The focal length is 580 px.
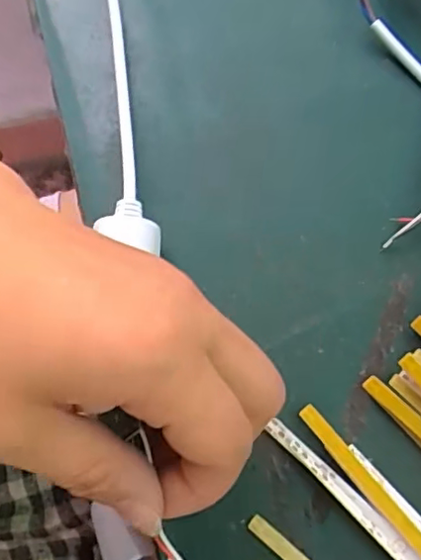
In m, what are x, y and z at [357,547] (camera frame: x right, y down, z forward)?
(0.056, 0.101, 0.223)

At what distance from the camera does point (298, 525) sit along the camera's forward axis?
225mm

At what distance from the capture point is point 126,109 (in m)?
0.27

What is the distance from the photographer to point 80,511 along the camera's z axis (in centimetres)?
31.4

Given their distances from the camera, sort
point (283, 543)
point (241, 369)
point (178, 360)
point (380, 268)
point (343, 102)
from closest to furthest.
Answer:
point (178, 360)
point (241, 369)
point (283, 543)
point (380, 268)
point (343, 102)

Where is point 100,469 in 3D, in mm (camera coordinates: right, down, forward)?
(-31, 54, 167)

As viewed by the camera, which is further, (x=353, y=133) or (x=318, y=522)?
(x=353, y=133)

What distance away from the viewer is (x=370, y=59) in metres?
0.28

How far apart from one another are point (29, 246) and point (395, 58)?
0.20 metres

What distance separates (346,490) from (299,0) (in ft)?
0.75

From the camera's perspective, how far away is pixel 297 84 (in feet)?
0.92

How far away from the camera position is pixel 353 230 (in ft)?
0.84

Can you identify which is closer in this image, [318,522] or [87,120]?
[318,522]

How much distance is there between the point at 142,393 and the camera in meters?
0.15

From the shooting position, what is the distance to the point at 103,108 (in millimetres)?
273

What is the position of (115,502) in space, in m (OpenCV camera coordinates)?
(-0.028, 0.066, 0.175)

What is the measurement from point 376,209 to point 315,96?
0.07m

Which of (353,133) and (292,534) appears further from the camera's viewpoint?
(353,133)

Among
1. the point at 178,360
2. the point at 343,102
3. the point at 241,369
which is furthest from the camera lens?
the point at 343,102

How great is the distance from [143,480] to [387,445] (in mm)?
108

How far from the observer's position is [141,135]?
269 mm

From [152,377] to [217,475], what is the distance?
0.04 metres

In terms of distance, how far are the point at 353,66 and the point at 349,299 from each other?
11.9cm
